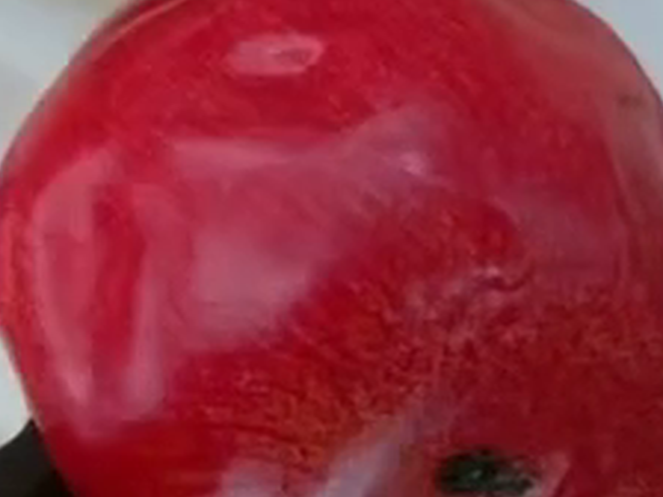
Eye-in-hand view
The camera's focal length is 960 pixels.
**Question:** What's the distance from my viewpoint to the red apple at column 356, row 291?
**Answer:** approx. 0.072 m

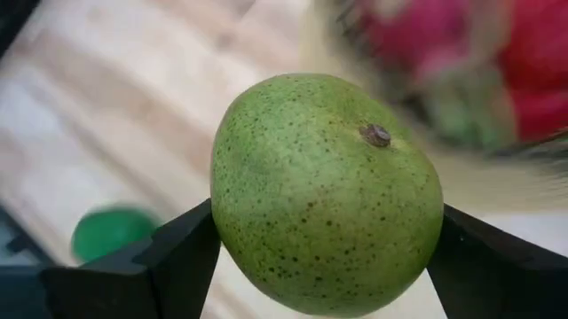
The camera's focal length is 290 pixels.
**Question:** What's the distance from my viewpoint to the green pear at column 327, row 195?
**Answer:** approx. 0.065 m

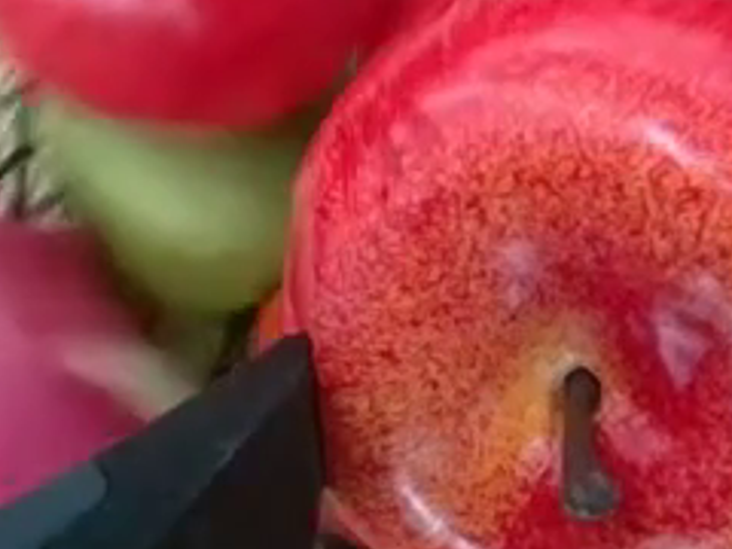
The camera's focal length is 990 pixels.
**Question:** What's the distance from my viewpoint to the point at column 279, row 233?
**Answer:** approx. 0.228 m

